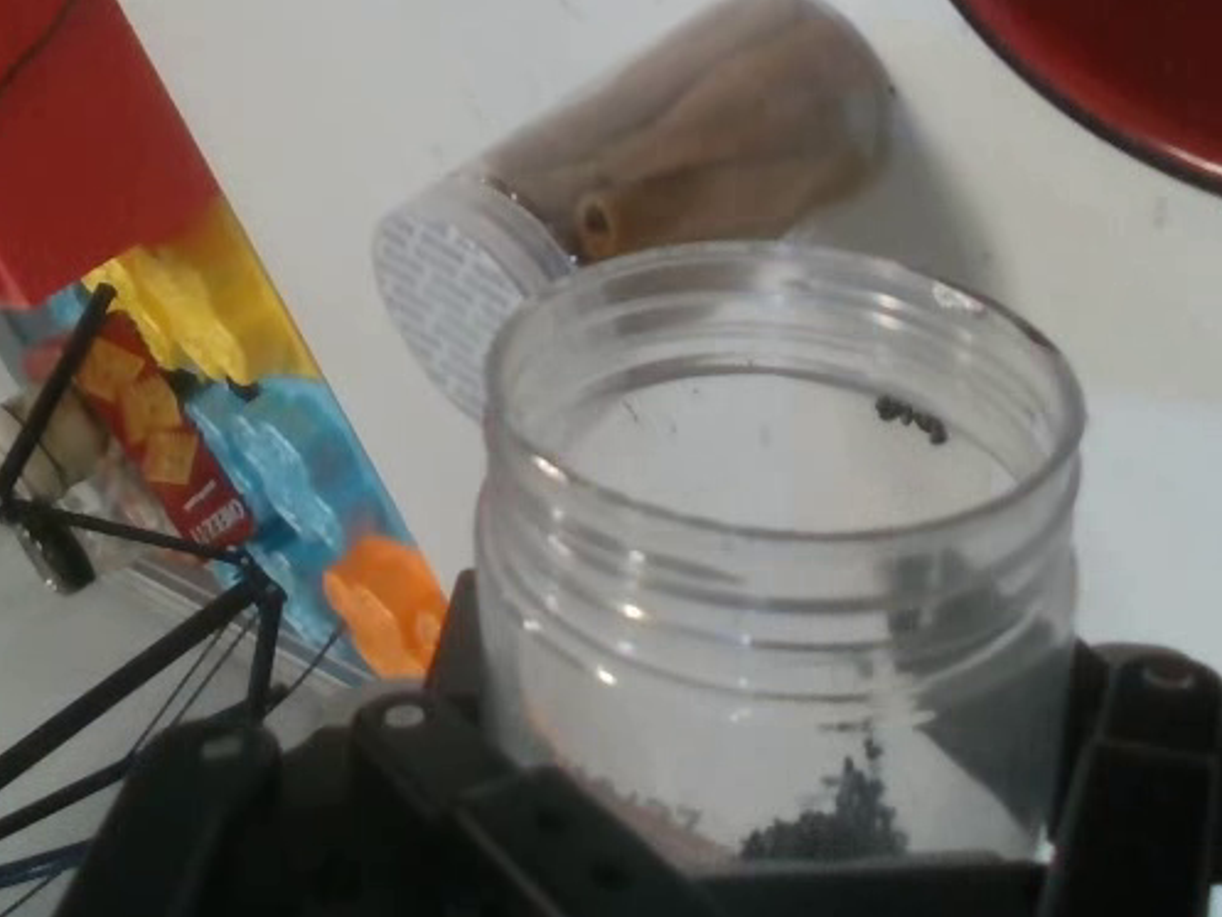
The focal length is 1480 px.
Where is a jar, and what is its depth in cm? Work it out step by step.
Location: (743, 126)
Edge pixels: (404, 338), (867, 49)
Span in the image = √((867 − 404)² + (338 − 49)²) = 546 px
Real span ≈ 13.0 cm
Distance = focal length × real span / span in the image = 1480 × 13.0 / 546 = 35.2 cm
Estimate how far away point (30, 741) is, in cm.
107.1
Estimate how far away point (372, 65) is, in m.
0.539
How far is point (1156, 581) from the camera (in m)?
0.384
